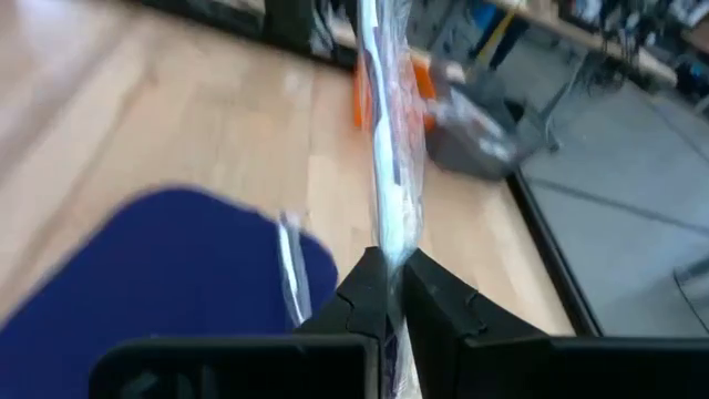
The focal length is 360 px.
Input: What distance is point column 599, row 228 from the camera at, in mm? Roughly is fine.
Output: 2225
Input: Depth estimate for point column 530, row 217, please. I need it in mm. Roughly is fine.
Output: 478
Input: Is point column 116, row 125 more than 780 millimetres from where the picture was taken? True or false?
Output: False.
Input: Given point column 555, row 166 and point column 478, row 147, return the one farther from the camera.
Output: point column 555, row 166
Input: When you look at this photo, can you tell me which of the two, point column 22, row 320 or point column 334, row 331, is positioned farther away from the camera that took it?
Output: point column 22, row 320
